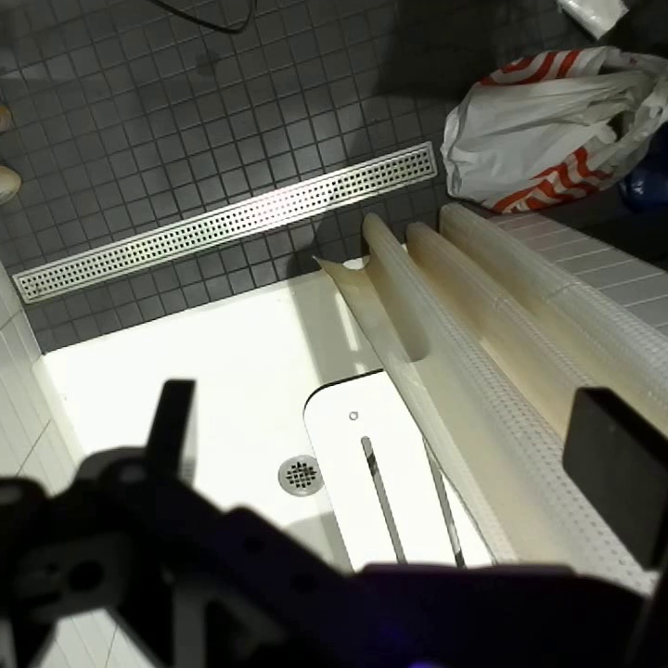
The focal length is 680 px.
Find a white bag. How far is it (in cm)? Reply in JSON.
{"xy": [554, 123], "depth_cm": 133.1}
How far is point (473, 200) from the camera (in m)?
1.542
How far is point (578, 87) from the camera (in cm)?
123.1
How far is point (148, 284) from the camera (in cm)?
166.1
